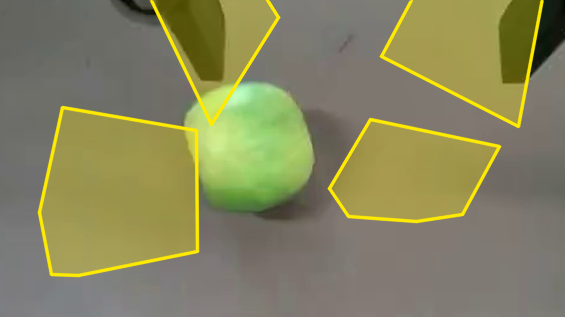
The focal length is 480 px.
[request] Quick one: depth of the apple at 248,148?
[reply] About 26.9 cm from the camera.
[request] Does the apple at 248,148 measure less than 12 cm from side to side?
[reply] yes
